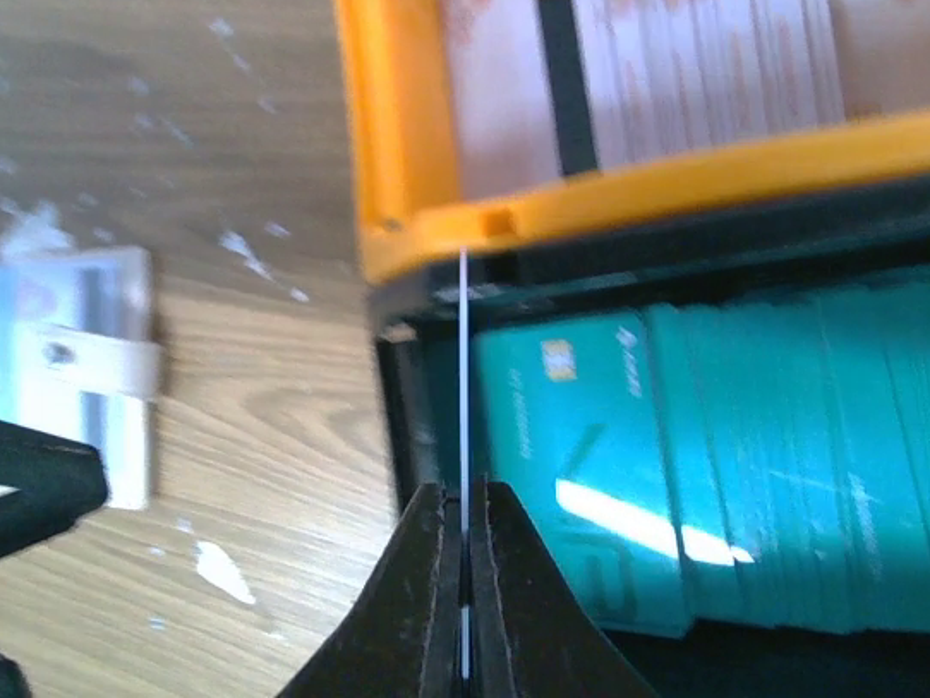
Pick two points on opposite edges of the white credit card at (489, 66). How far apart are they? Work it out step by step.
Actual span ≈ 3.1 cm
Edges: (450, 72), (545, 58)
Apparent span = sqrt((545 - 450)^2 + (72 - 58)^2) = 96 px
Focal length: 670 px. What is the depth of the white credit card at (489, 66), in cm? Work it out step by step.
Depth = focal length * actual span / apparent span = 670 * 3.1 / 96 = 21.6 cm
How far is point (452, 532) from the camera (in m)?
0.078
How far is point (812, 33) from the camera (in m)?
0.177
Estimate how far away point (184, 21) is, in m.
0.269
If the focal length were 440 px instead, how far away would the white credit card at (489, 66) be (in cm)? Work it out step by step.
Depth = focal length * actual span / apparent span = 440 * 3.1 / 96 = 14.2 cm
